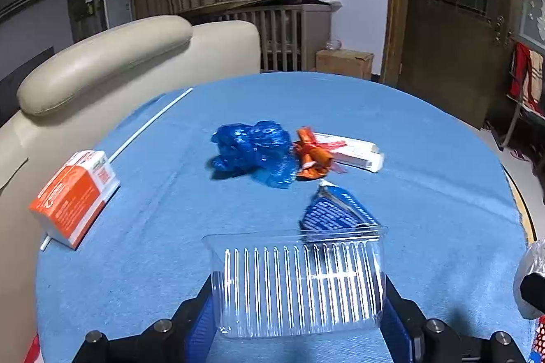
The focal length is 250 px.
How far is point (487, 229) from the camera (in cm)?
26.2
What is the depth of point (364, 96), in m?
0.540
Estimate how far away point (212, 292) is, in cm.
9.8
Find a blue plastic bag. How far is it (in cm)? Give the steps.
Location: (260, 148)
Endpoints: (212, 136), (296, 161)
Size in the image = sqrt((296 - 212)^2 + (161 - 136)^2) = 88 px
Real size: about 11.7 cm
Distance from the camera = focal length * real size / size in the image = 250 * 11.7 / 88 = 33.2 cm
